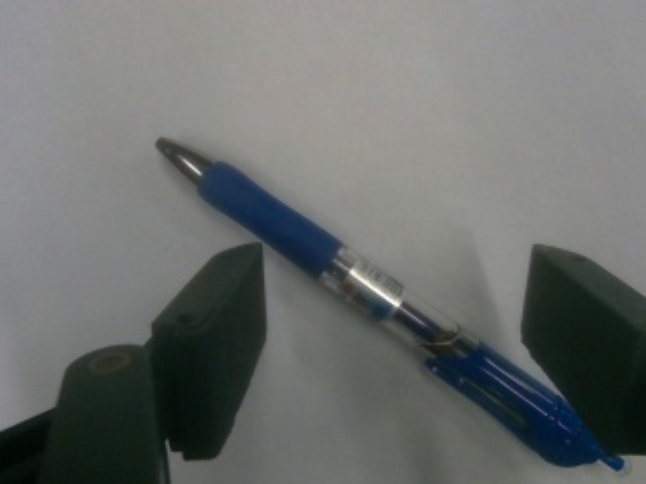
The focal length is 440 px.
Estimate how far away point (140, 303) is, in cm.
11.8
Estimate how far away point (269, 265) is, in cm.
12.0
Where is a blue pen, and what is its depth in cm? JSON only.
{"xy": [531, 410], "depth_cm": 11.2}
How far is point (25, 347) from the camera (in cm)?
11.6
